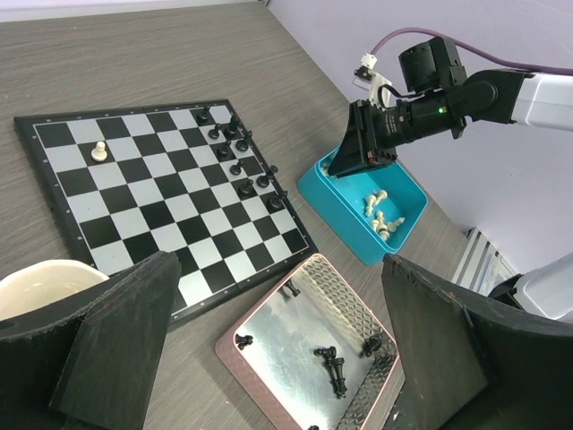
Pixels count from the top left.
finger-to-blue tray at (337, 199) gap: 387 mm.
forward distance from the fingertips along the tool axis to the off-white pawn at (98, 152): 229 mm.
left or right from the gripper to the off-white pawn at (98, 152): Left.
